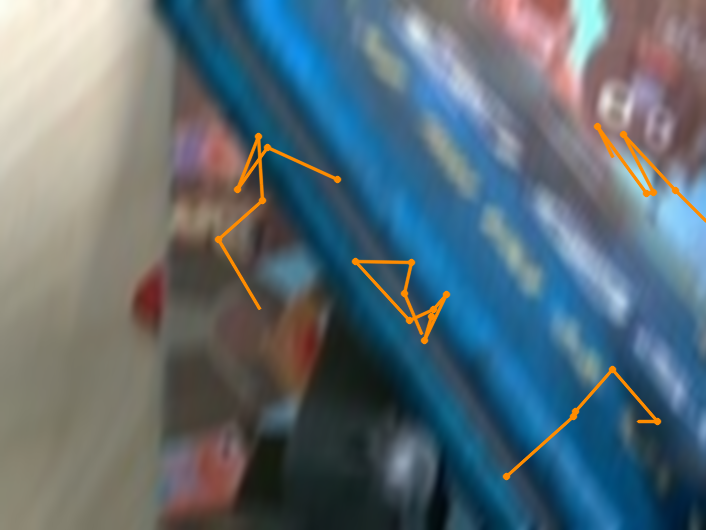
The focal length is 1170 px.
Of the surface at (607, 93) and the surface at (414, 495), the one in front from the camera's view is the surface at (414, 495).
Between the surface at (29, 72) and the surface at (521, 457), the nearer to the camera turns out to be the surface at (521, 457).
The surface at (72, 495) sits 31 centimeters from the camera.
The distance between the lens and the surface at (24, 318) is 32 centimeters.
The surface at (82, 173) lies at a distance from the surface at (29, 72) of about 4 centimeters.
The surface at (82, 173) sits 34 centimeters from the camera.
